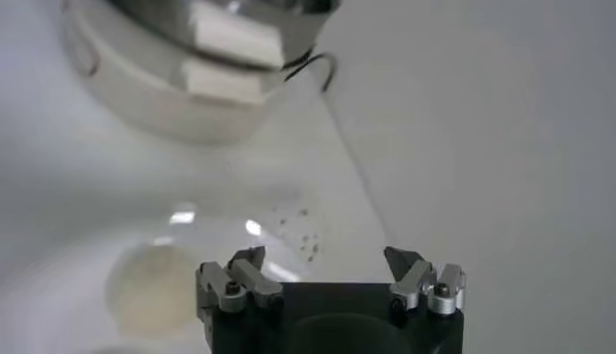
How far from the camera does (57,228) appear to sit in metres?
0.285

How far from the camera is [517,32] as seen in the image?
383mm

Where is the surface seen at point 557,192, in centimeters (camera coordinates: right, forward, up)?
(28.1, 35.6, -1.7)

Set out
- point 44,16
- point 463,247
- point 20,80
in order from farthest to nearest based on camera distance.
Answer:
point 463,247, point 44,16, point 20,80

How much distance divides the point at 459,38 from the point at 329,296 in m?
0.437

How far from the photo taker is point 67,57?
36.3cm

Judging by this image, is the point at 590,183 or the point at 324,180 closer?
the point at 590,183

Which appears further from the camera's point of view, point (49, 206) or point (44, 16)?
point (44, 16)

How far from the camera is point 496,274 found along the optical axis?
0.424 metres

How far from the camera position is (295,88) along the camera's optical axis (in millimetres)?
513

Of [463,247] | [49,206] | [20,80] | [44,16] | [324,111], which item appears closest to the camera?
[49,206]

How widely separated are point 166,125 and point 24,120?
0.129 m

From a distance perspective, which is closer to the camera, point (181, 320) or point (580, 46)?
point (181, 320)

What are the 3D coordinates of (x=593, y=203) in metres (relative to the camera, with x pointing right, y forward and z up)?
(0.299, 0.331, -0.027)

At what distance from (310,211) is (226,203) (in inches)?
4.40

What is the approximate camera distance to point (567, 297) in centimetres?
35.9

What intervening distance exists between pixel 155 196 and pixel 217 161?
8.5 centimetres

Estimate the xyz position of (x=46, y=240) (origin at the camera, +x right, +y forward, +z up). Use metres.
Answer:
(-0.236, 0.278, -0.055)

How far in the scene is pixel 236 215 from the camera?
36.5 centimetres

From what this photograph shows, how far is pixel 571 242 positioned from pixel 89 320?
19.58 inches

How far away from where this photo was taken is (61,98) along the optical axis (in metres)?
0.339

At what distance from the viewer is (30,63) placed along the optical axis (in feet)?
1.119

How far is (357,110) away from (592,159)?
1.090 ft
